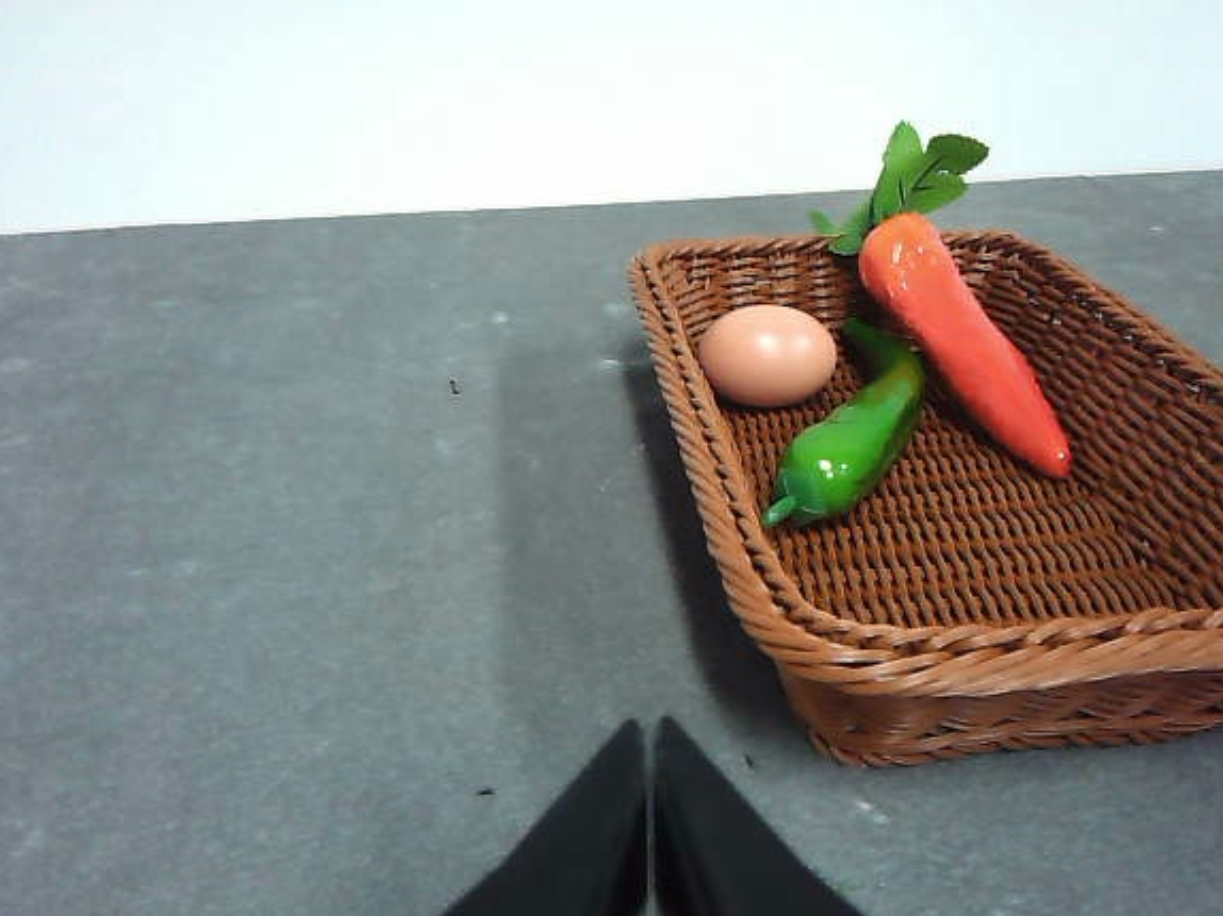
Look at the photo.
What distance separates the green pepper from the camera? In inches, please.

about 13.6 inches

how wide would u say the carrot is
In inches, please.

about 1.1 inches

